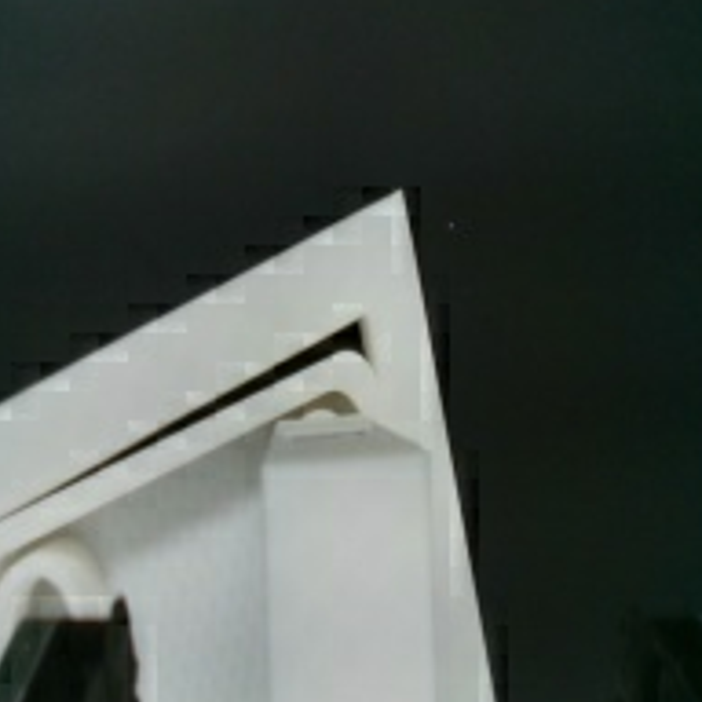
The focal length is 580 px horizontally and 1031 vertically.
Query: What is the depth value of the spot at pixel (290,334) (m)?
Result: Around 0.202 meters.
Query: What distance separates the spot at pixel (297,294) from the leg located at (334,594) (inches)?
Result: Around 4.3 inches.
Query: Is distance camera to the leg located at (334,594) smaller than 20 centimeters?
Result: Yes.
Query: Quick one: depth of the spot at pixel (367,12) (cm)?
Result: Around 23.3 centimeters.
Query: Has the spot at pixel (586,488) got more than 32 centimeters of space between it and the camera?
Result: No.
